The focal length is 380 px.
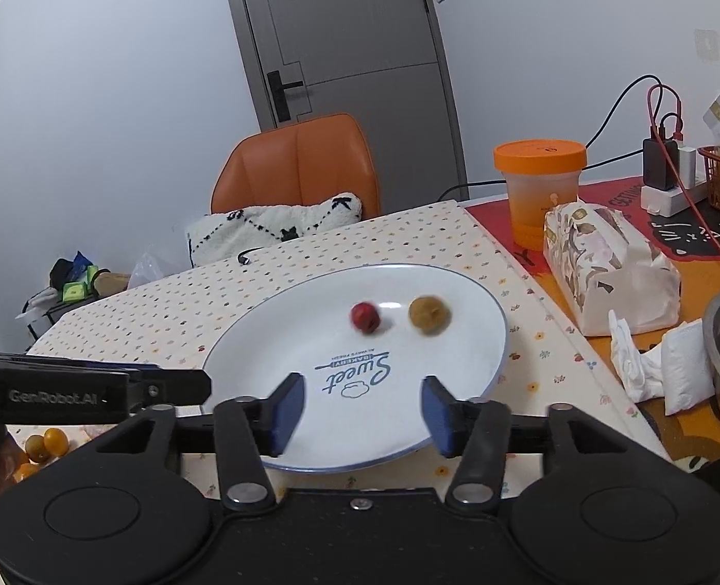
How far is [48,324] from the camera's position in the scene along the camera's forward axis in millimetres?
1654

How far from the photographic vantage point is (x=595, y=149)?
785 millimetres

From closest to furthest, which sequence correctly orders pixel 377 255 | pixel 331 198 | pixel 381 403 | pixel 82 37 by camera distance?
pixel 381 403 → pixel 377 255 → pixel 331 198 → pixel 82 37

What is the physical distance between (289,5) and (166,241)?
125.4 centimetres

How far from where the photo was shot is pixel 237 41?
4.471 feet

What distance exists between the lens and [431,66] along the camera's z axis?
151.1 centimetres

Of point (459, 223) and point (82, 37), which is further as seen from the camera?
point (82, 37)

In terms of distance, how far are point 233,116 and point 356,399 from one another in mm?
1630

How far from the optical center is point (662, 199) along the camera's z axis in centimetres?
37.5

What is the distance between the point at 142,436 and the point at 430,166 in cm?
180.4

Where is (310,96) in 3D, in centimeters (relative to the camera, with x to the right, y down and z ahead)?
(-21.7, -85.3, 151.8)

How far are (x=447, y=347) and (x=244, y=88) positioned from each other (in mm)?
1629

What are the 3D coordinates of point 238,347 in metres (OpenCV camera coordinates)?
(-0.093, 0.042, 0.282)

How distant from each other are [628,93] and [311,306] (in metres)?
0.799

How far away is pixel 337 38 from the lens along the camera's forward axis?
4.633 feet

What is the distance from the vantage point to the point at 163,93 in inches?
55.64

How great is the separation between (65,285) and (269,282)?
5.803ft

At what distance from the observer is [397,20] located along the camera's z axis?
1.399 metres

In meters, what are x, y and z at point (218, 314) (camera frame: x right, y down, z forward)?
(-0.156, 0.024, 0.407)

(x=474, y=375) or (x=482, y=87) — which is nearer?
(x=474, y=375)

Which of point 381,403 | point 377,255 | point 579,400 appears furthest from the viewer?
point 377,255

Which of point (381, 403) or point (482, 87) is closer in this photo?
point (381, 403)

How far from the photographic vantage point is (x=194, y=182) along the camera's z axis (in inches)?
63.77
